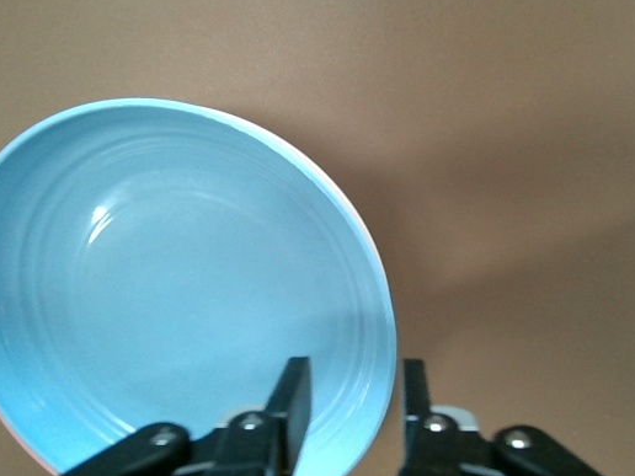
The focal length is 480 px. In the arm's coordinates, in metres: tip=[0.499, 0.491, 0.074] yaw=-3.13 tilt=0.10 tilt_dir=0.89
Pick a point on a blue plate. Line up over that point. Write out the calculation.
Blue plate: pixel (177, 252)
Spot straight below the gripper: (371, 323)
Error right in the image ≈ -0.094 m
Error up in the image ≈ 0.030 m
Image right, in the arm's axes = (cos(yaw), sin(yaw)) = (cos(-3.13), sin(-3.13)) = (-1.000, -0.012)
Image up, in the arm's axes = (-sin(yaw), cos(yaw)) = (0.012, -1.000)
Move = error right * image right + error up * image up = -0.094 * (-1.000, -0.012) + 0.030 * (0.012, -1.000) = (0.094, -0.029) m
Target = tip + move = (0.499, 0.491) + (0.094, -0.029) = (0.593, 0.462) m
Distance to move = sqrt(0.094^2 + (-0.029)^2) = 0.098 m
Lined up before moving (within 0.02 m)? 0.098 >= 0.02, so no
